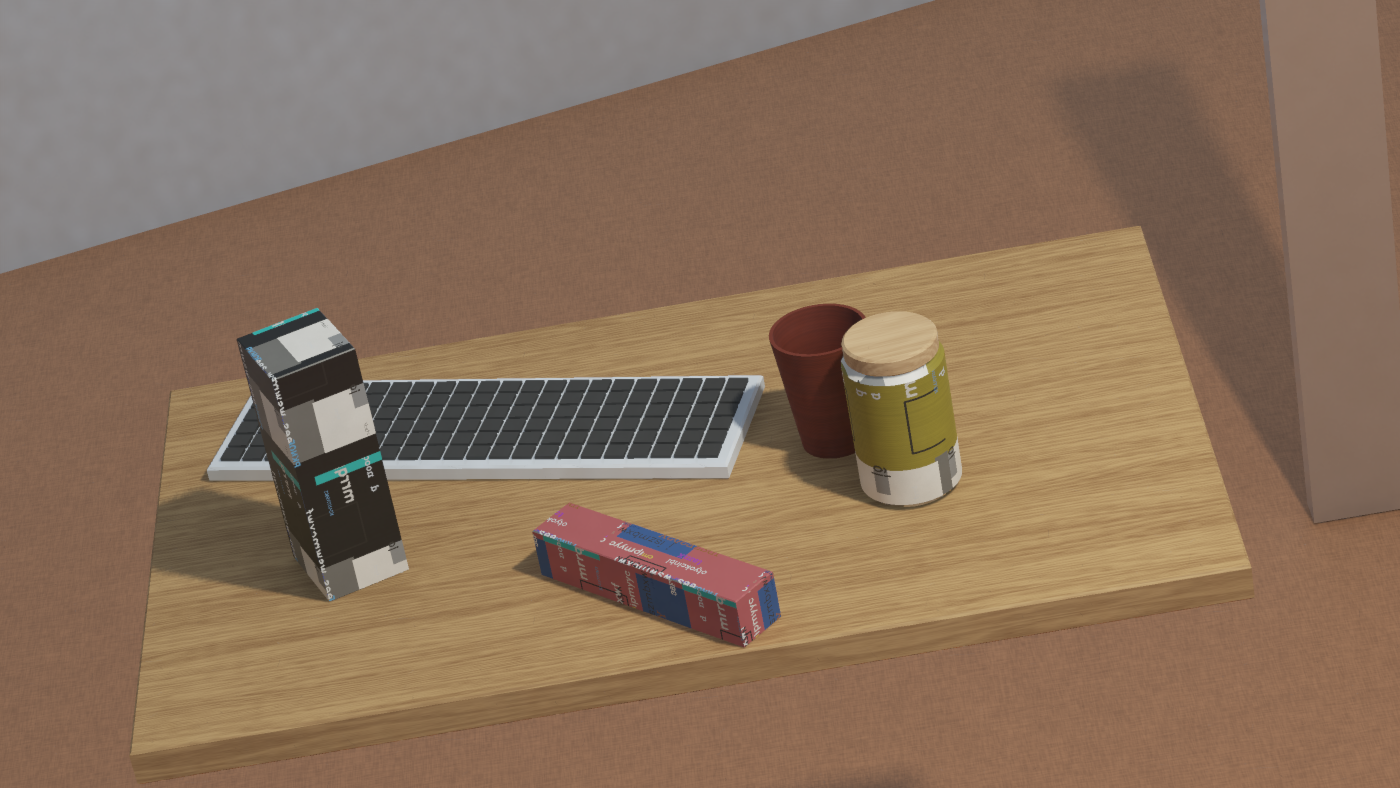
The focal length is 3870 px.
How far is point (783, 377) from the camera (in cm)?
296.9
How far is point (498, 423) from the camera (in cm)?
308.6
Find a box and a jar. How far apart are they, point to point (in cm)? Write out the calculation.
Box: at (323, 453), depth: about 288.0 cm
Jar: at (900, 409), depth: about 286.8 cm
Gap across the image: about 43.0 cm
Depth gap = 288.0 - 286.8 = 1.2 cm
Total distance = sqrt(gap across the image^2 + depth gap^2) = sqrt(43.0^2 + 1.2^2) = 43.0 cm
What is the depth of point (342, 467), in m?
2.893
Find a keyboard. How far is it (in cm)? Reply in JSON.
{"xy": [538, 429], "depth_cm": 306.9}
